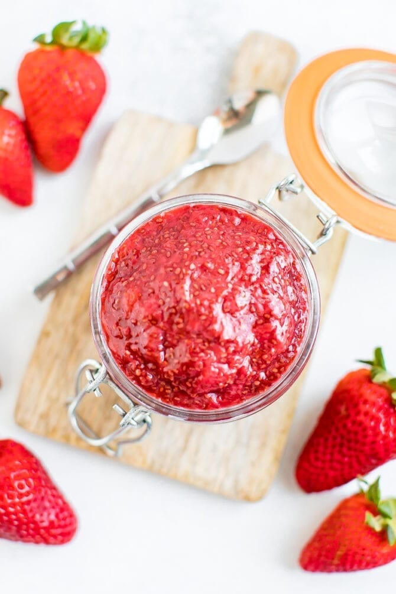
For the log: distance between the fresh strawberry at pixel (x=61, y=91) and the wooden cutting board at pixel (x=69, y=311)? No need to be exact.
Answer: 10 centimetres.
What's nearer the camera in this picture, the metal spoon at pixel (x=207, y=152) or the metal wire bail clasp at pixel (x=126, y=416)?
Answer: The metal wire bail clasp.
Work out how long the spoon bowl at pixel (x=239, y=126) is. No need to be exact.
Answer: 4 centimetres.
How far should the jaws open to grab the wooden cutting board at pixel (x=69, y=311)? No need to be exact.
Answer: 12 centimetres.
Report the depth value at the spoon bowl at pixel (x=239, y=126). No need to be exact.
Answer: 46 centimetres.
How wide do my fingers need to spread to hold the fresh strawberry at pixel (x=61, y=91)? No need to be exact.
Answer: 4 centimetres.
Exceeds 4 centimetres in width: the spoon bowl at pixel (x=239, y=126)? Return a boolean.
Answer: False
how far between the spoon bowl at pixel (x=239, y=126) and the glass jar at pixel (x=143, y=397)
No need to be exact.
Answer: 14 centimetres.
